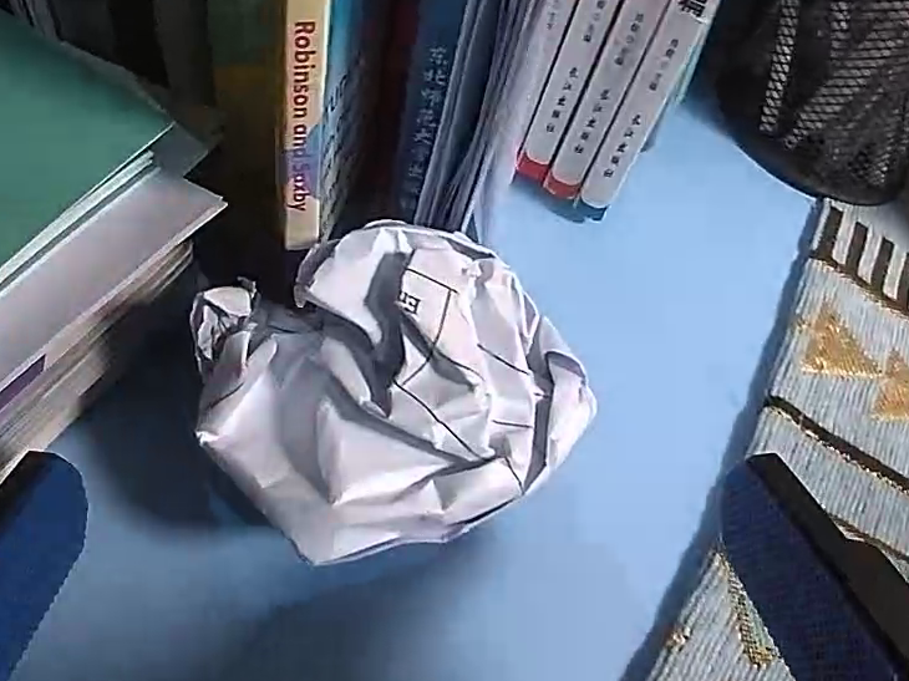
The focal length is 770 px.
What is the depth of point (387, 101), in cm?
13.7
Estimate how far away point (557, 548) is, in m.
0.132
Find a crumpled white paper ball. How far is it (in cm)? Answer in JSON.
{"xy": [396, 390], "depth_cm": 10.2}
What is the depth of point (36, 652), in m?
0.106
